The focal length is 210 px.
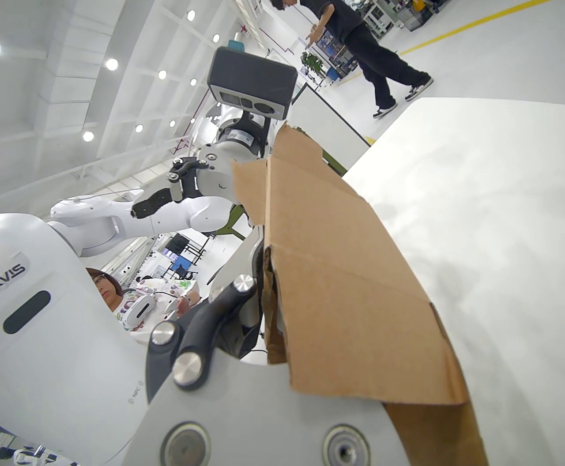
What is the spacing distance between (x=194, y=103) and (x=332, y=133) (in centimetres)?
674.8

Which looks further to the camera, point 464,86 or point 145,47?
point 145,47

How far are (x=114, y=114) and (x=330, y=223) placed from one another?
6293 mm

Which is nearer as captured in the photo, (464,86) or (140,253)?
(464,86)

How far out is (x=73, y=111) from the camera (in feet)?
12.635

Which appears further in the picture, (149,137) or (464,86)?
(149,137)

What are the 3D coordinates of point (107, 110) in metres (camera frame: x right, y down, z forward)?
(-3.564, -2.401, 4.282)

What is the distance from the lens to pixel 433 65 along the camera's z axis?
167.2 cm

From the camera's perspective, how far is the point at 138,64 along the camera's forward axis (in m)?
4.212

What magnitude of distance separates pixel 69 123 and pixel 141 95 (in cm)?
169.9

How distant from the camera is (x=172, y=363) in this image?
64mm

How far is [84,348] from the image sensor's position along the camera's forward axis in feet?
1.053

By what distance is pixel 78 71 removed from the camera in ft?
11.335

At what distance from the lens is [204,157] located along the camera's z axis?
0.223 metres

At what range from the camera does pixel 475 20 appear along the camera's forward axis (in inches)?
58.59

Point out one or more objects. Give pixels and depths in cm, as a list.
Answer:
- carton (340, 265): 8.3 cm

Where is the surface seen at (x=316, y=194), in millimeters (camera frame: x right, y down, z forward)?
(22, -16, 114)

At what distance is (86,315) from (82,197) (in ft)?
0.921
